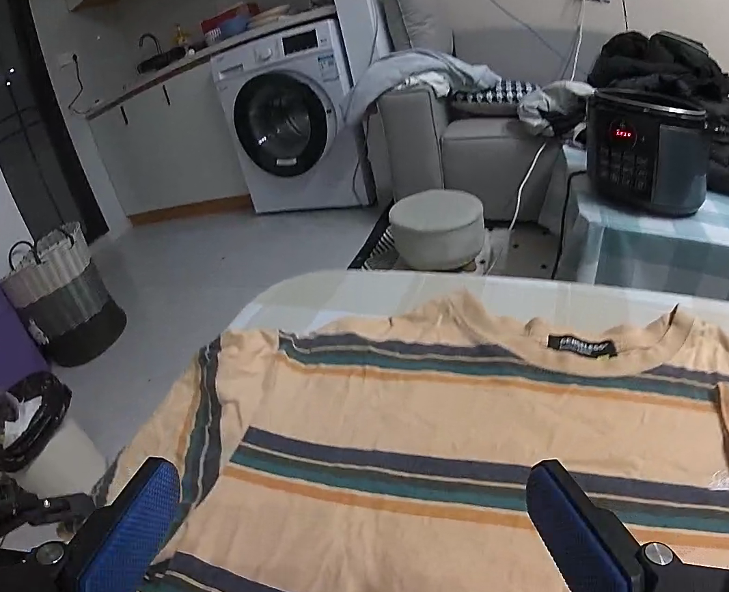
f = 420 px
1. Distance from camera: which is greater, the grey sofa at (471, 137) or the kitchen counter at (169, 72)?
kitchen counter
2. dist the kitchen counter at (169, 72) to the grey sofa at (471, 137)? Answer in meters. Digits only.
1.69
3. How far is the washing machine at (290, 117) from me, looking through this camera? Answer in meters. Digits only.
1.78
4. Depth of the spot at pixel (93, 102) from the viewer? Answer in meters. Digits only.
2.17
5. Distance from the spot at pixel (573, 236) to the washing machine at (290, 117)? Answer in meters. Digits only.
1.44
6. Say the depth of the spot at pixel (115, 206). Answer in meters. Digits only.
2.55
7. am i right that the spot at pixel (522, 395) is further from camera than the spot at pixel (67, 175)
Return a boolean.
false
